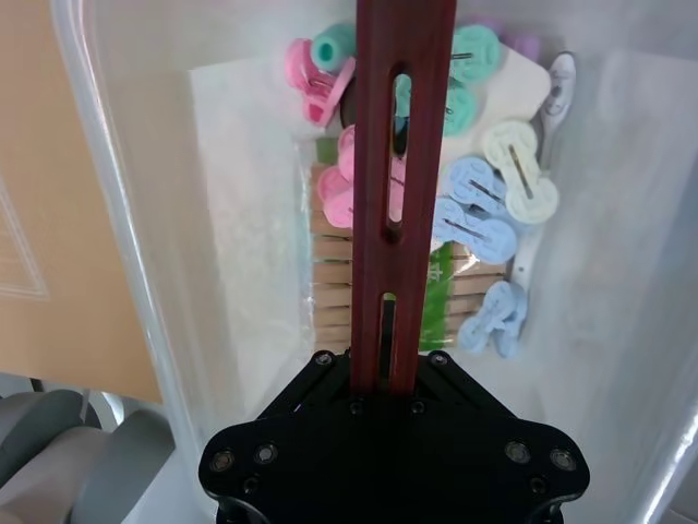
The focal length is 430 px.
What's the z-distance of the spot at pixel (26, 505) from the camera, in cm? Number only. 49.5
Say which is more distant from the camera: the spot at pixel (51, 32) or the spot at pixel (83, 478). spot at pixel (83, 478)
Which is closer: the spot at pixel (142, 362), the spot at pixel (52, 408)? spot at pixel (142, 362)
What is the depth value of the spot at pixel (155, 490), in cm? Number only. 52.7
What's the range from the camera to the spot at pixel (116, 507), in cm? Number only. 50.7
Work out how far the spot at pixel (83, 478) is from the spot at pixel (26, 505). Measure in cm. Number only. 5.7
